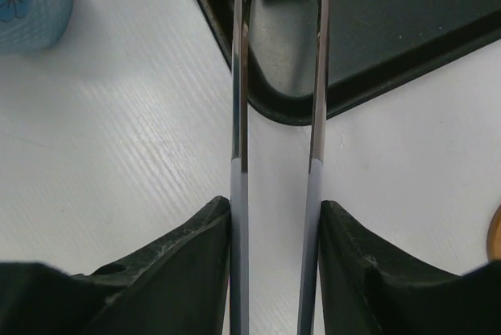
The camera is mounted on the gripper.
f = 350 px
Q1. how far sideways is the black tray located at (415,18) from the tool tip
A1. Right: 3.4 in.

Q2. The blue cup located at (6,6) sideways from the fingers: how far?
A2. Left: 4.3 in.

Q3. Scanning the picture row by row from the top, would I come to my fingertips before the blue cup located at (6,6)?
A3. No.

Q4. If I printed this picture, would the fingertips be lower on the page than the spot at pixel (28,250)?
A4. No.

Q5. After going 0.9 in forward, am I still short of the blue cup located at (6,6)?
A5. Yes.

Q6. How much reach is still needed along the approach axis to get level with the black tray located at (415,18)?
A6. 4.9 in.

